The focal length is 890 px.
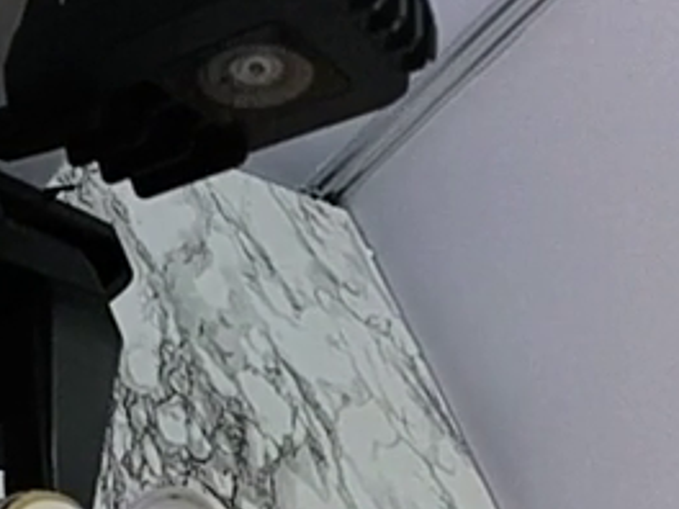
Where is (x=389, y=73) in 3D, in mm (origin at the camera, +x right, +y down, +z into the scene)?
(7, -24, 115)

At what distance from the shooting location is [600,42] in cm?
81.7

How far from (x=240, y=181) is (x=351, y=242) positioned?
0.140m

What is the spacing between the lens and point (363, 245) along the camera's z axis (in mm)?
893

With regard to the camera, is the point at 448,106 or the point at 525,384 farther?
the point at 448,106

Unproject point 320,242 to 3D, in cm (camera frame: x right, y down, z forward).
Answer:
(-1.8, -1.1, 83.1)

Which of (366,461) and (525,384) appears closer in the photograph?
(366,461)

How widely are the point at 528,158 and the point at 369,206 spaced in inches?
7.54

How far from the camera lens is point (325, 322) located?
738mm

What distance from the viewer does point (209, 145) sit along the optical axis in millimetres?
125

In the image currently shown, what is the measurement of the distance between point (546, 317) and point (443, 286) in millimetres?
119

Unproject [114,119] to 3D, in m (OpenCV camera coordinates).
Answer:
(-0.030, -0.019, 0.117)

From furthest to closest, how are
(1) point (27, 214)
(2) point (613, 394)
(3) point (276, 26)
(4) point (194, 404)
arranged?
1. (2) point (613, 394)
2. (4) point (194, 404)
3. (1) point (27, 214)
4. (3) point (276, 26)

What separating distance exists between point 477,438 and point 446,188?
0.252 meters

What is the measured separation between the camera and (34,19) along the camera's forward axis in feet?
0.368

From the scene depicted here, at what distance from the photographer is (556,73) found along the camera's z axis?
840 mm

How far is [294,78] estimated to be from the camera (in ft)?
0.377

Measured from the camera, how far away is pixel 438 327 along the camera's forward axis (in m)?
0.862

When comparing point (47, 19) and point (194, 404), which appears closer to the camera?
point (47, 19)

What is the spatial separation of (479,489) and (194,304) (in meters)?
0.301

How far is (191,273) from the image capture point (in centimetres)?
64.2

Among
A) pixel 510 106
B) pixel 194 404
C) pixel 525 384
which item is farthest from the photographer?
pixel 510 106

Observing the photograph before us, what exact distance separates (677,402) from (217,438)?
15.28 inches
